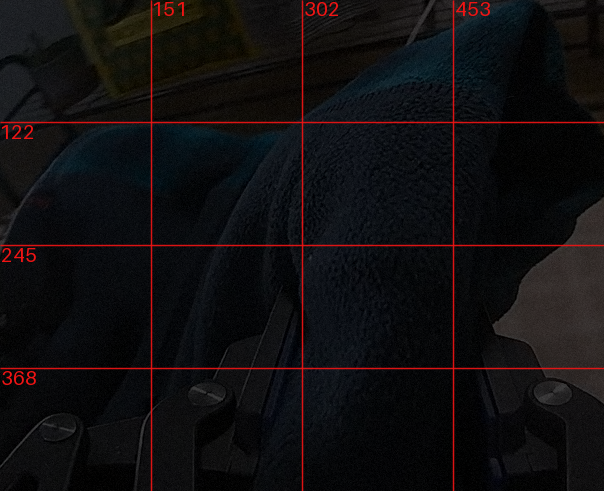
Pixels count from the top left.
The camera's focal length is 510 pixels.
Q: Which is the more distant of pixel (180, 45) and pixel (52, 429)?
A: pixel (180, 45)
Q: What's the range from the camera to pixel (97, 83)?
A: about 106.9 cm
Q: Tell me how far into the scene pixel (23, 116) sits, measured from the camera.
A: about 117.1 cm
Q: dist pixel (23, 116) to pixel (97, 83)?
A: about 29.1 cm
